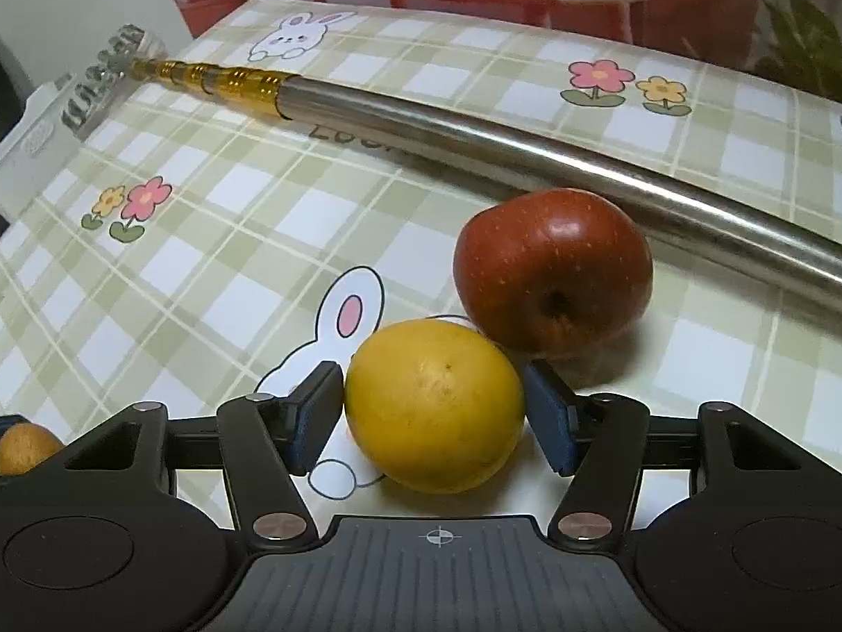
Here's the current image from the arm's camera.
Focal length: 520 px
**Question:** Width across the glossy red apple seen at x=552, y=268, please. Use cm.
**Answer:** About 6.7 cm across.

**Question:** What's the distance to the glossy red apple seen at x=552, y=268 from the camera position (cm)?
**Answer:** Close to 16.3 cm.

